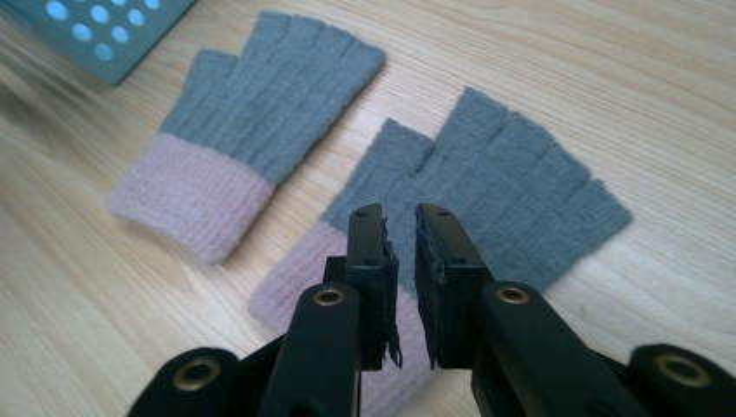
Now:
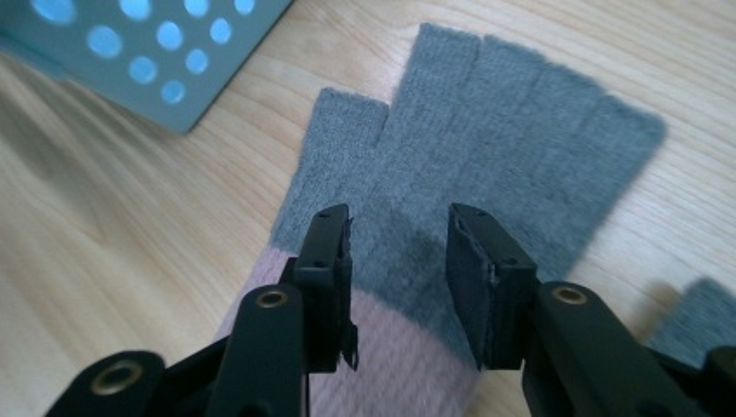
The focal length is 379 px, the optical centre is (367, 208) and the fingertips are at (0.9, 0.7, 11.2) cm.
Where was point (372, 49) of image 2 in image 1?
[235, 30]
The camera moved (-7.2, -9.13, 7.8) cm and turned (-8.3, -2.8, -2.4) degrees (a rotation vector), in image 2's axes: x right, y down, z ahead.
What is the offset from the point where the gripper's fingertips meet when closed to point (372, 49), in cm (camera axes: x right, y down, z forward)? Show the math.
Match in image 1: (235, 30)
Lens distortion: small
Without the rotation = (235, 30) rotated by (8.3, 2.8, 2.4) degrees = (254, -44)
Shift in x = 254 − 372 = -118 px
Pixels from centre = 254 − 367 = -113 px
Depth = (focal length × move right − pixels from centre × move ahead) ÷ shift = (379 × (-7.2) − (-113) × 7.8) ÷ (-118) = (-2728.8 − (-881.4)) ÷ (-118) = -1847.4 ÷ (-118) = 15.7 cm
Right of the camera = (x − centre x) × depth ÷ focal length = (372 − 367) × 15.7 ÷ 379 = 0.2 cm
Down from the camera = (y − centre y) × depth ÷ focal length = (49 − 208) × 15.7 ÷ 379 = -6.6 cm
Offset = (right, down, depth) − fingertips = (0.2, -6.6, 15.7) − (0.9, 0.7, 11.2) = (-0.7, -7.3, 4.5) cm
Between the fingers? no
